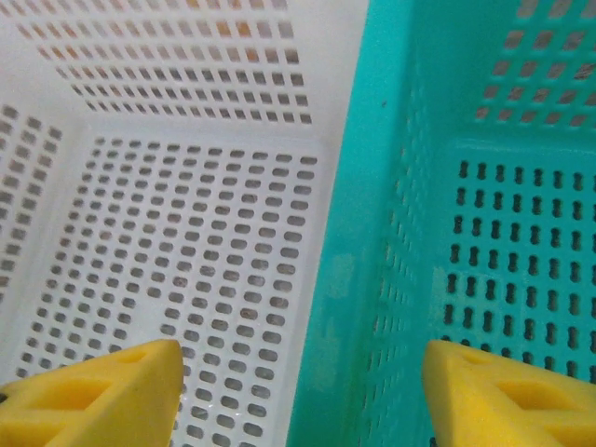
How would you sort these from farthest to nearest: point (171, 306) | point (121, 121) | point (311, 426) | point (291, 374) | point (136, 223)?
point (121, 121), point (136, 223), point (171, 306), point (291, 374), point (311, 426)

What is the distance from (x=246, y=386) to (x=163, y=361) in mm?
130

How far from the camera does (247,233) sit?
22.2 centimetres

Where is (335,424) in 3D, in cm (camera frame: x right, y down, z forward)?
(0.8, 4.8, 8.6)

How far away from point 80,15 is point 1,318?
0.194m

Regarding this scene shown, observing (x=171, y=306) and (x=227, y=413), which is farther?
(x=171, y=306)

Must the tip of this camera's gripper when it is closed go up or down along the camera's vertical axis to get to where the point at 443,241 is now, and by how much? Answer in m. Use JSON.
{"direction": "up", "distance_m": 0.024}

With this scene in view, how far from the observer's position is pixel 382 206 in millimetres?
98

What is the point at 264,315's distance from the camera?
20.4 centimetres

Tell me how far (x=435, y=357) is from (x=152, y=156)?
0.227m

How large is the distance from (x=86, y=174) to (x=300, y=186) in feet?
0.520

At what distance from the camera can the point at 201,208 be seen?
0.235m

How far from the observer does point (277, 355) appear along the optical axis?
197 millimetres

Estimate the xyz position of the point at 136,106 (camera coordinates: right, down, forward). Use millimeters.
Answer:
(-118, -81, 258)

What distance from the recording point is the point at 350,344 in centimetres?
8.9

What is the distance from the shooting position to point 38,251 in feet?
0.820

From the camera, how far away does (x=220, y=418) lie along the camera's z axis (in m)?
0.199

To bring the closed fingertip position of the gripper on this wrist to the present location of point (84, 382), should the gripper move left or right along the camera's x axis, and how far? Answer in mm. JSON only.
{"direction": "left", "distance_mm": 43}

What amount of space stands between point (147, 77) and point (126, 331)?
15.9 cm

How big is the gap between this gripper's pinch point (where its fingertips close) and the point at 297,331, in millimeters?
106

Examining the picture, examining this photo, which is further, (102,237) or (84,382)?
(102,237)

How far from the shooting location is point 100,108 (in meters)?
0.266

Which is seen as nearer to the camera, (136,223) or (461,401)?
(461,401)

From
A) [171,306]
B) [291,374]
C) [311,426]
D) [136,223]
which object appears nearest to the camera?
[311,426]

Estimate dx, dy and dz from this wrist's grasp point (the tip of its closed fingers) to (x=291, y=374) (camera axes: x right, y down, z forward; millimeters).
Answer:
(-6, 47, 99)

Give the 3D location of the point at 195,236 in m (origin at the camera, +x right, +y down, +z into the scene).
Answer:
(-0.067, 0.010, 0.230)

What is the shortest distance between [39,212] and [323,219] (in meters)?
0.201
